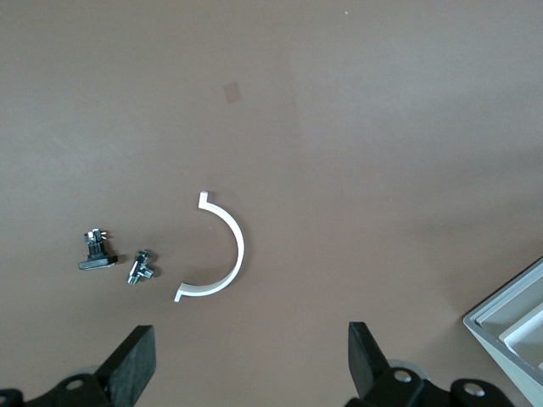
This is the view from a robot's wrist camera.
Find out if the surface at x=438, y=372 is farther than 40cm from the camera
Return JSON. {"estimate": true}
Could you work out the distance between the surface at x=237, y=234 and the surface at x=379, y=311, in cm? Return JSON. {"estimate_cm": 28.8}
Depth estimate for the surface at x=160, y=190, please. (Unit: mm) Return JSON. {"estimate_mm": 548}
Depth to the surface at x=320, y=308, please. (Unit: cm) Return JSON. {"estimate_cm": 58.2}
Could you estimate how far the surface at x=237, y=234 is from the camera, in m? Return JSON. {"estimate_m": 0.552}
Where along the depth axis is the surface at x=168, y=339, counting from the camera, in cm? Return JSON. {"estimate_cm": 59.0}
